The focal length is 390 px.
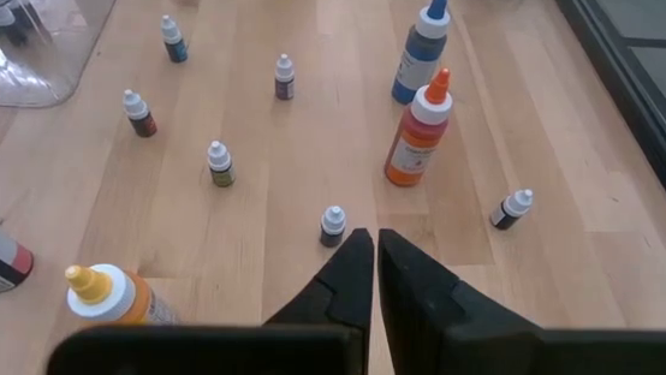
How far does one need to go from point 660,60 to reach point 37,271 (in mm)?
2474

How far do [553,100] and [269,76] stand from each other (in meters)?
0.313

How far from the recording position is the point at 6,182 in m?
0.321

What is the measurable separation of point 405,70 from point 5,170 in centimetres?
36.4

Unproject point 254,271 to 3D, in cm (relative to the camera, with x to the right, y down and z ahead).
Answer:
(-6.0, 6.4, 30.0)

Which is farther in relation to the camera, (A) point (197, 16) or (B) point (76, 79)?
(A) point (197, 16)

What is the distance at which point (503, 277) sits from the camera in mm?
315

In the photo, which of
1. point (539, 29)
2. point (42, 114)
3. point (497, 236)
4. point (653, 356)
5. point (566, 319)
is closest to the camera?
point (653, 356)

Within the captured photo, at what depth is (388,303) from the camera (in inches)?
3.69

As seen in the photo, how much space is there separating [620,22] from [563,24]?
2.014 m

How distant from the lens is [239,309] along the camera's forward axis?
283 millimetres

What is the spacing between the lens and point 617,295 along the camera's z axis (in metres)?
0.315

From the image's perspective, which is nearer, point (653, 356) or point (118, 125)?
point (653, 356)

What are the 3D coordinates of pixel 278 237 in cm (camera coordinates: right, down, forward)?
(-4.4, 4.0, 31.7)

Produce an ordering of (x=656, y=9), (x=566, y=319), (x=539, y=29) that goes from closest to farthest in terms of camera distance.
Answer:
1. (x=566, y=319)
2. (x=539, y=29)
3. (x=656, y=9)

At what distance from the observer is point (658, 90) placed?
1.745 metres

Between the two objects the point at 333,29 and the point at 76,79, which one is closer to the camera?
the point at 76,79

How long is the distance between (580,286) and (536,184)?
99mm

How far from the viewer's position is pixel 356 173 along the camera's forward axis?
357 millimetres

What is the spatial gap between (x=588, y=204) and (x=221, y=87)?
0.372 metres

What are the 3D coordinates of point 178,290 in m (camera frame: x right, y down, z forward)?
(-0.114, 0.076, 0.287)

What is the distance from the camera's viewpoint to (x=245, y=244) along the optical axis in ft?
1.020

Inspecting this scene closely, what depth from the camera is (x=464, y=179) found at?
36.4 cm
